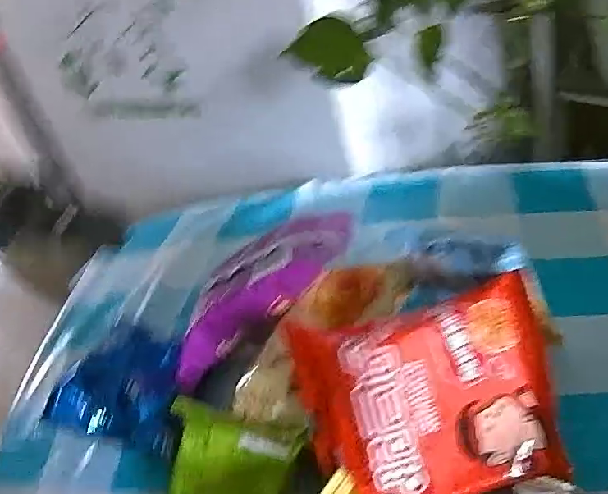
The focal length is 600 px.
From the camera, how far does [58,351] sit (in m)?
0.418

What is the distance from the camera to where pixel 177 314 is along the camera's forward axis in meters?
0.406

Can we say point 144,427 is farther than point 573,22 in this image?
No

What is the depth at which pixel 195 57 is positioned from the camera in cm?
50.0

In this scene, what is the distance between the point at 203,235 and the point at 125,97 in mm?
221

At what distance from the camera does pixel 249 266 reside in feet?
1.039

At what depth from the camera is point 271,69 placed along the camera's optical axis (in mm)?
459

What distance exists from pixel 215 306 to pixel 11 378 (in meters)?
0.778

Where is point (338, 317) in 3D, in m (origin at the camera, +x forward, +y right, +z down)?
(0.294, 0.017, 0.034)

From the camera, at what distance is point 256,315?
30.4 cm

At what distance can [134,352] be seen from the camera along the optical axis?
1.017ft

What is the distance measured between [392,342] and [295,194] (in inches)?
10.65

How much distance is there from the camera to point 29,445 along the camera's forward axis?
1.146 ft

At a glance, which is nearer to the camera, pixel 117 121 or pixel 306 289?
pixel 306 289

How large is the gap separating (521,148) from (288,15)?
1.172 feet

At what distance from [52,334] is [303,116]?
0.830 ft

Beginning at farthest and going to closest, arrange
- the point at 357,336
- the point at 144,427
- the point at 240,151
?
the point at 240,151 → the point at 144,427 → the point at 357,336

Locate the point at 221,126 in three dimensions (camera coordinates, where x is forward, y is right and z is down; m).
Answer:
(0.543, -0.075, -0.109)

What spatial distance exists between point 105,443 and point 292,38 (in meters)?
0.296

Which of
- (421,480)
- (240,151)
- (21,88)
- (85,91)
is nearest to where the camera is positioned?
(421,480)

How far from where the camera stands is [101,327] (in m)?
0.422

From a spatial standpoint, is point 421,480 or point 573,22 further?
point 573,22

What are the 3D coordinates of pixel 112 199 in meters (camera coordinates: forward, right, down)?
(0.801, -0.258, -0.071)
